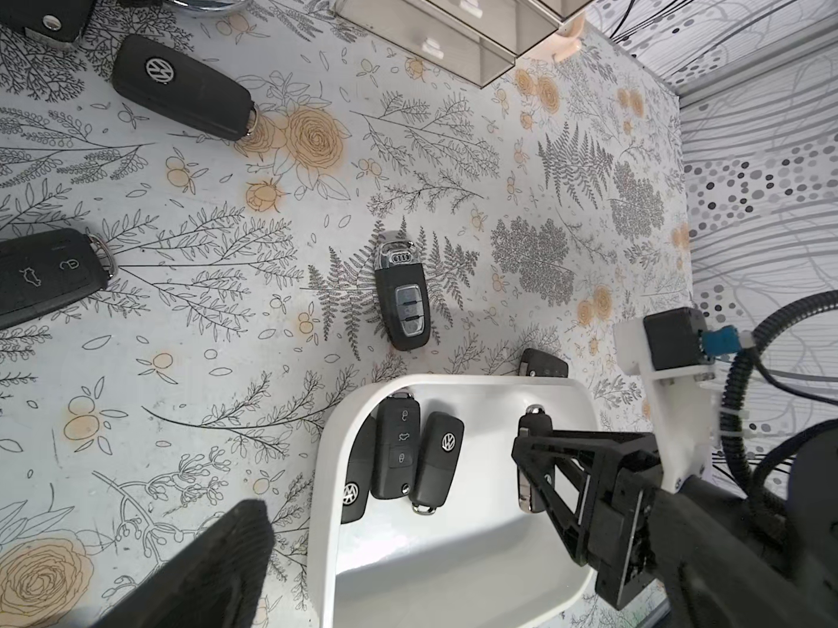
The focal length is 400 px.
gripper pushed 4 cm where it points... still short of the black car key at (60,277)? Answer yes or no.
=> Yes
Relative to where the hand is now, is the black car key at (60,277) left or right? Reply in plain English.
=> Left, that's it.
